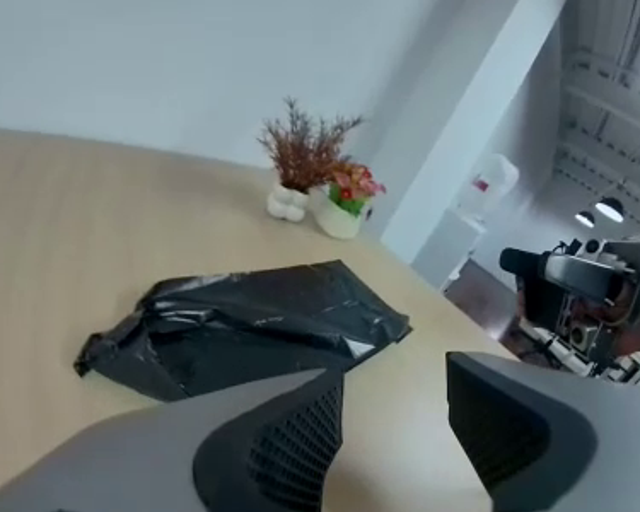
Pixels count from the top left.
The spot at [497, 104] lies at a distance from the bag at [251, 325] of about 148.1cm.
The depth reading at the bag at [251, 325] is 33.5cm.
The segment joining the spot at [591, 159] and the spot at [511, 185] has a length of 367.4cm.
